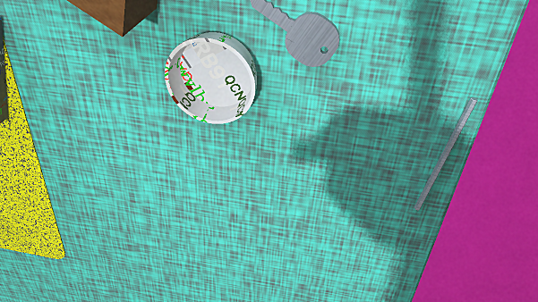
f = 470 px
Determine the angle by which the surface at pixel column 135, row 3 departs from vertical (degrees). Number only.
0

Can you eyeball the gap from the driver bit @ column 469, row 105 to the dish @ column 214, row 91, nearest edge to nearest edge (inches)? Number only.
4

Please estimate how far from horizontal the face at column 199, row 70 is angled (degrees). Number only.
0

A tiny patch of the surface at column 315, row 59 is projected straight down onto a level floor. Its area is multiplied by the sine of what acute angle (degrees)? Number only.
90

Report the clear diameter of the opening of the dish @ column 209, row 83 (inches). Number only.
2

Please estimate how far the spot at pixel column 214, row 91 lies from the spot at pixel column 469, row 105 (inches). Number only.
6

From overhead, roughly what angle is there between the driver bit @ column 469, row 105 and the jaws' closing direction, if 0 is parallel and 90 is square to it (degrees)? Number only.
81

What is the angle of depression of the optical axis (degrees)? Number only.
54

